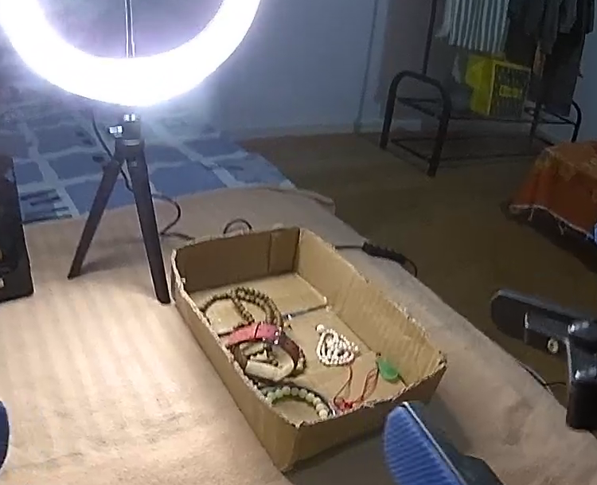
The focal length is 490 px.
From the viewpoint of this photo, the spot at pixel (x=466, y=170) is 217 cm away.
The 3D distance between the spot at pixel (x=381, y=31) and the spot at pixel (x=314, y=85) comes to 46 cm.
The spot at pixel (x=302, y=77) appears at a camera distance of 213 cm.
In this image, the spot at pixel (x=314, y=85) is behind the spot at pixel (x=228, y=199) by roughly 142 cm.
